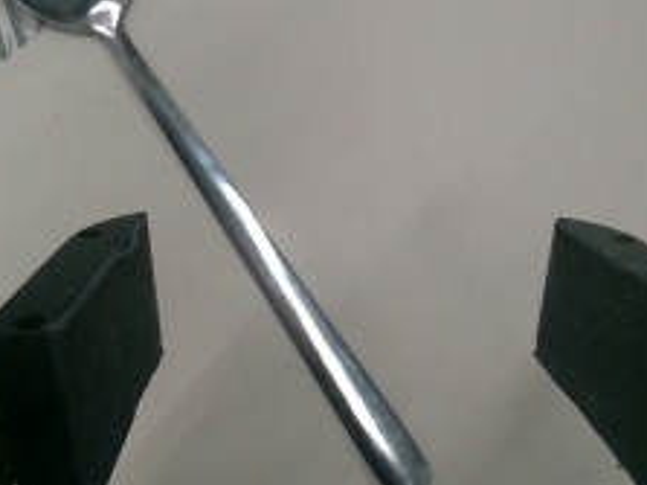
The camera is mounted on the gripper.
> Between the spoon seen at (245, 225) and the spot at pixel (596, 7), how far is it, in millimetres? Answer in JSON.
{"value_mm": 104}
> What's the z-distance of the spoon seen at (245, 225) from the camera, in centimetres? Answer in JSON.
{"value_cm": 14.2}
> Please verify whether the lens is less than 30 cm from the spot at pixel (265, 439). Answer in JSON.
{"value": true}
